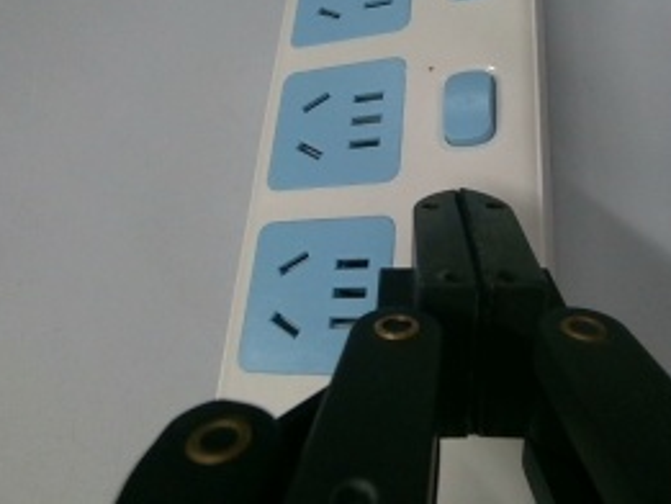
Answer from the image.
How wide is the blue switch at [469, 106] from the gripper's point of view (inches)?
0.5in
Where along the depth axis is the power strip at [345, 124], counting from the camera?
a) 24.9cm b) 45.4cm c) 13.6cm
c)
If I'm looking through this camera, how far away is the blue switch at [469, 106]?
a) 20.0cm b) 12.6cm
b)
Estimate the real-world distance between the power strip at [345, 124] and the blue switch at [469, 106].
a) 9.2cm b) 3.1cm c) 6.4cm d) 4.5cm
b)
